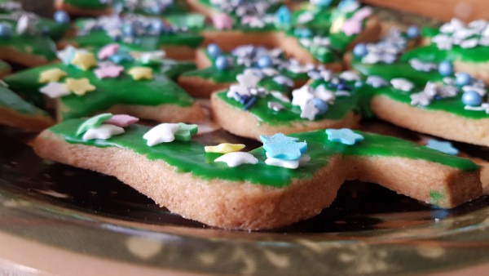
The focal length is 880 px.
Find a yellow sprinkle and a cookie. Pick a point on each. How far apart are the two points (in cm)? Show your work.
Yellow sprinkle: at (224, 148), depth ≈ 13.4 cm
Cookie: at (256, 170), depth ≈ 12.9 cm
Gap across the image ≈ 0.6 cm
Depth gap = 13.4 - 12.9 = 0.5 cm
Distance = √(gap across the image² + depth gap²) = √(0.6² + 0.5²) = 0.8 cm
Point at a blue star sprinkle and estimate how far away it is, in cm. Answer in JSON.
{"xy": [283, 147], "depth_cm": 13.2}
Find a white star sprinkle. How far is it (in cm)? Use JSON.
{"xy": [237, 158], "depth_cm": 12.9}
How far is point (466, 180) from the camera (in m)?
0.137
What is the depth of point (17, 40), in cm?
18.4
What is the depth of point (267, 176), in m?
0.127
